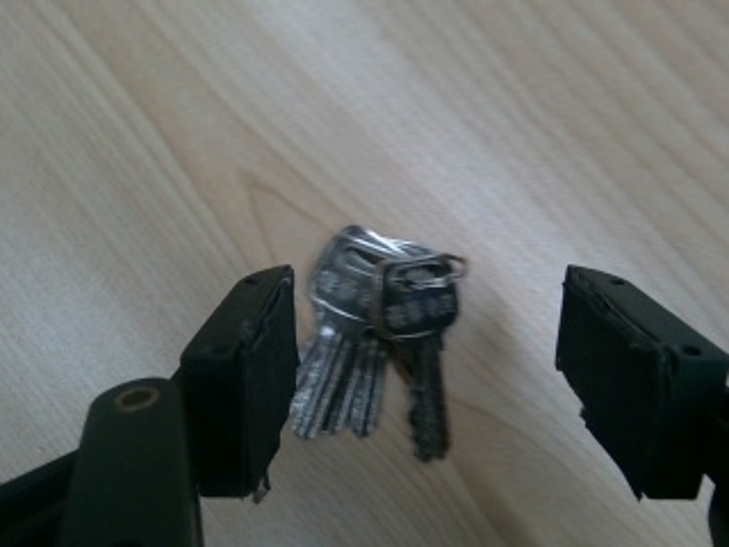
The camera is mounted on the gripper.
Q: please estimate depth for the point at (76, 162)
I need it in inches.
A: Around 5.5 inches.
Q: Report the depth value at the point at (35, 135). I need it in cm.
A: Around 14.1 centimeters.
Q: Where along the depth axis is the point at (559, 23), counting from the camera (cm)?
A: Around 13.7 centimeters.
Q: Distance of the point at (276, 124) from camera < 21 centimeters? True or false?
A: True.
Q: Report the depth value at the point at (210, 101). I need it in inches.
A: Around 5.5 inches.
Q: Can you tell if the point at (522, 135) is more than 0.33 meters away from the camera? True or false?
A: False.
